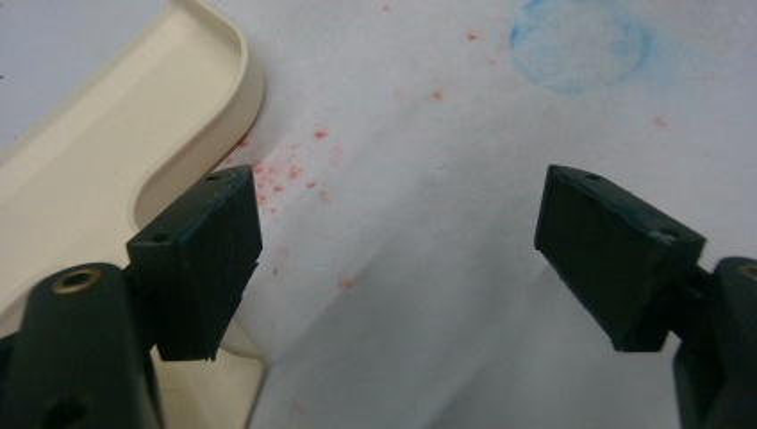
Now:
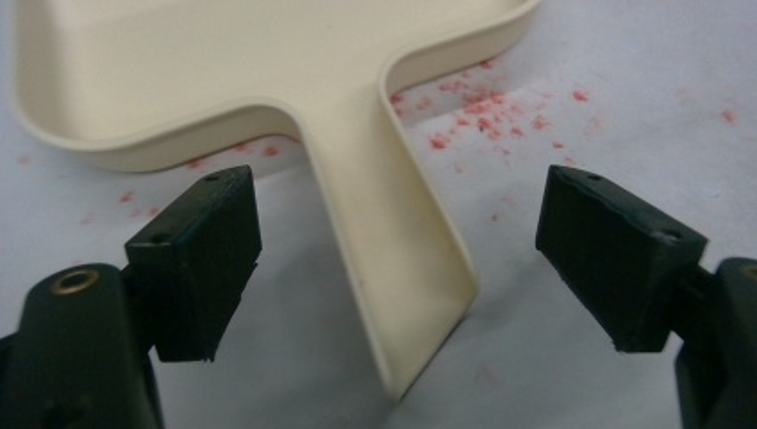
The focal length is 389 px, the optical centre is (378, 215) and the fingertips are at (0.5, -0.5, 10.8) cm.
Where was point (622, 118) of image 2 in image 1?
[356, 137]
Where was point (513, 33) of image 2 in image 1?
[249, 107]
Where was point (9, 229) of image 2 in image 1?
out of view
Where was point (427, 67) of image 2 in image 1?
[185, 173]
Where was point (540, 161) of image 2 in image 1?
[298, 206]
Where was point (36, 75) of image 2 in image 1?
out of view
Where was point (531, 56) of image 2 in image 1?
[276, 118]
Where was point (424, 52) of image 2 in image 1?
[169, 168]
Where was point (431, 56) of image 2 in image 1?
[179, 166]
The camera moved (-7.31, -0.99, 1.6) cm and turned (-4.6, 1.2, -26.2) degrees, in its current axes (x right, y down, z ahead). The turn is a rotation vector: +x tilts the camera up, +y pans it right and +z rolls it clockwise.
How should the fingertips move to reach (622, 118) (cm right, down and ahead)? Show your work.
In image 1: (356, 137)
Lens distortion: small
Without the rotation = (356, 137) rotated by (4.6, -1.2, 26.2) degrees = (392, 101)
Parallax in x = 392 - 622 = -230 px
Pixels from centre = 392 - 378 = 14 px
Depth = (focal length · move right - pixels from centre · move ahead) / parallax = (389 · (-7.31) - 14 · 1.6) / (-230) = (-2843.59 - 22.4) / (-230) = -2865.99 / (-230) = 12.5 cm
Right of the camera = (x - centre x) · depth / focal length = (622 - 378) · 12.5 / 389 = 7.8 cm
Down from the camera = (y - centre y) · depth / focal length = (118 - 215) · 12.5 / 389 = -3.1 cm
Offset = (right, down, depth) - fingertips = (7.8, -3.1, 12.5) - (0.5, -0.5, 10.8) = (7.3, -2.6, 1.7) cm
Between the fingers? no
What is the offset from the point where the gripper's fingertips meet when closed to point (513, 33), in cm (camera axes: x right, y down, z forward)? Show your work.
In image 1: (249, 107)
Lens distortion: small
Without the rotation = (249, 107) rotated by (4.6, -1.2, 26.2) degrees = (307, 23)
Parallax in x = 307 - 513 = -206 px
Pixels from centre = 307 - 378 = -71 px
Depth = (focal length · move right - pixels from centre · move ahead) / parallax = (389 · (-7.31) - (-71) · 1.6) / (-206) = (-2843.59 - (-113.6)) / (-206) = -2729.99 / (-206) = 13.3 cm
Right of the camera = (x - centre x) · depth / focal length = (513 - 378) · 13.3 / 389 = 4.6 cm
Down from the camera = (y - centre y) · depth / focal length = (33 - 215) · 13.3 / 389 = -6.2 cm
Offset = (right, down, depth) - fingertips = (4.6, -6.2, 13.3) - (0.5, -0.5, 10.8) = (4.1, -5.7, 2.5) cm
Between the fingers? no
